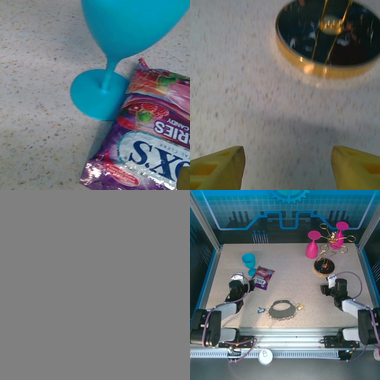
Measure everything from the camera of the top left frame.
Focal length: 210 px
Point the gripper at the blue goblet near column 123, row 21: going by the camera picture, up or down? Use a full sentence.
In the camera picture, the vertical way to aim at the blue goblet near column 123, row 21 is up.
The blue goblet near column 123, row 21 — left of the gripper or not?
no
Does aligning the hand with the purple candy bag near column 177, row 133 involve moving right?
yes
